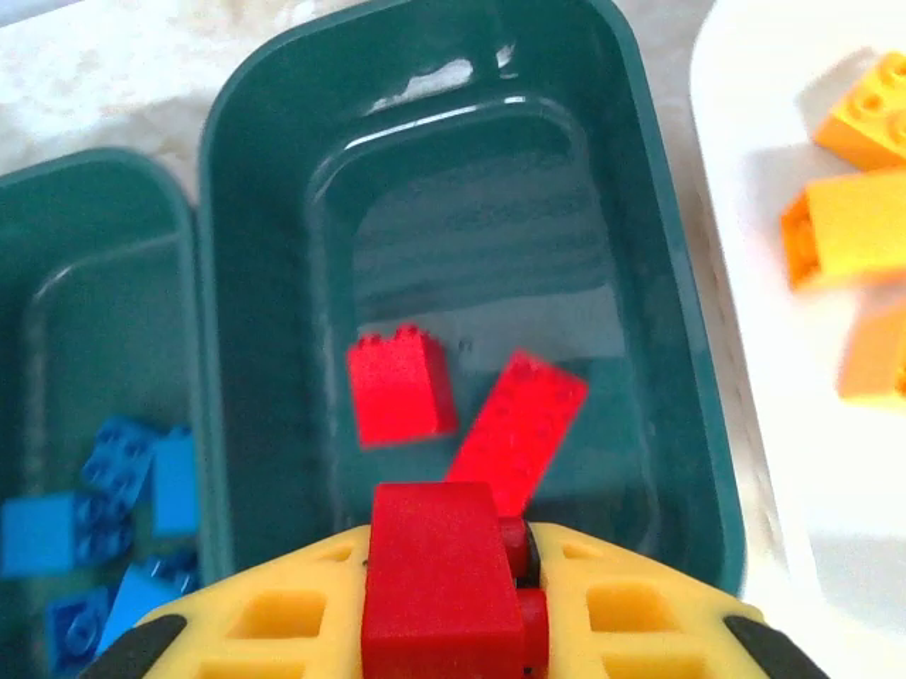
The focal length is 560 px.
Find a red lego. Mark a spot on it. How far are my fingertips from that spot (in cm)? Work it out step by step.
Where the fingertips would meet: at (457, 555), depth ≈ 9.3 cm
Red lego: at (442, 618), depth ≈ 6.1 cm
Ahead = object depth - fingertip depth = 6.1 - 9.3 = -3.2 cm
Right of the fingertips ≈ -0.2 cm
Down from the fingertips ≈ -0.5 cm
Total distance = sqrt(ahead^2 + right^2 + down^2) = sqrt((-3.2)^2 + (-0.2)^2 + (-0.5)^2) = 3.2 cm
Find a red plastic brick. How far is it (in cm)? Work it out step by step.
Location: (535, 399)
Opposite edges: (480, 413), (553, 454)
Size in pixels = sqrt((553 - 480)^2 + (454 - 413)^2) = 84 px
Physical size ≈ 3.2 cm
Distance from the camera = focal length * physical size / size in pixels = 560 * 3.2 / 84 = 21.3 cm
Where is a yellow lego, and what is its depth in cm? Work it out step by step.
Location: (844, 227)
Opposite edges: (840, 176), (854, 277)
Size in pixels = sqrt((854 - 840)^2 + (277 - 176)^2) = 102 px
Physical size ≈ 3.5 cm
Distance from the camera = focal length * physical size / size in pixels = 560 * 3.5 / 102 = 19.2 cm
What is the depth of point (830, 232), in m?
0.184
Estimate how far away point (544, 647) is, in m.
0.064
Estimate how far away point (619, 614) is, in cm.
7.0
